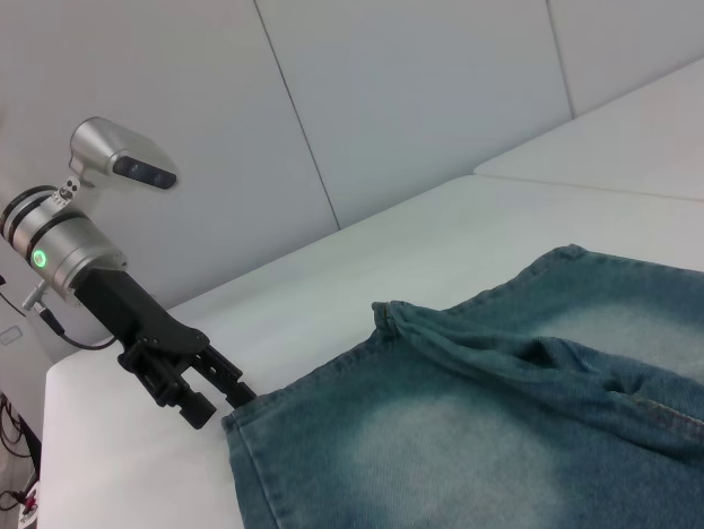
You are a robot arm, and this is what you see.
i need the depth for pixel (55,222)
Roughly 552 millimetres.
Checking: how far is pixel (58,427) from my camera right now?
Roughly 643 millimetres.
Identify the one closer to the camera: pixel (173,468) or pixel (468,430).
Pixel (468,430).
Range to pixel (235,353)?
Roughly 654 millimetres.
